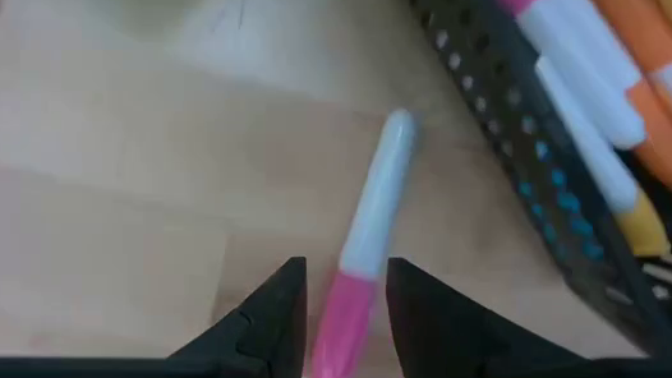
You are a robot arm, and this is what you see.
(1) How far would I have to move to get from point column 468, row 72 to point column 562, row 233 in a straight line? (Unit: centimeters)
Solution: 5.1
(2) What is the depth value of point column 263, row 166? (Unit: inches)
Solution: 5.1
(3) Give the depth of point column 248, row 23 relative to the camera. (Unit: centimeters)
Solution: 12.7
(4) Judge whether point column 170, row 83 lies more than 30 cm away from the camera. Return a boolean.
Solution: false
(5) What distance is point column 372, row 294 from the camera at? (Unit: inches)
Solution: 5.2
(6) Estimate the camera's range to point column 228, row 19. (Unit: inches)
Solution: 5.0
